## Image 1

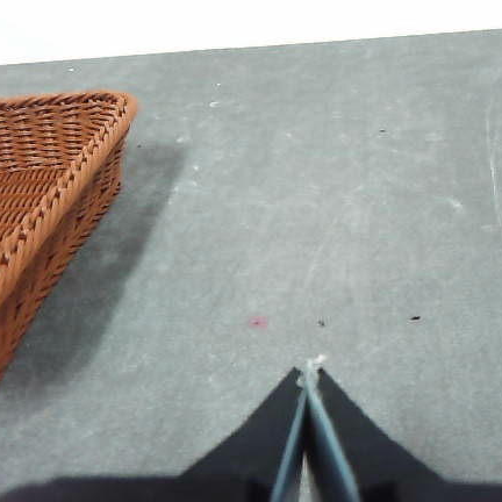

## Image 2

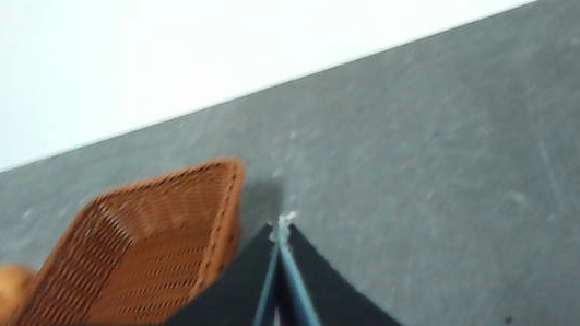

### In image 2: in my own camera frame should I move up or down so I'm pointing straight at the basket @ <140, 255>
down

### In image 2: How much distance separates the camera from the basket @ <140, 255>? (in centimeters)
52.3

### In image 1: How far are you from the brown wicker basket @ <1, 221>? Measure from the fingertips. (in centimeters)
34.2

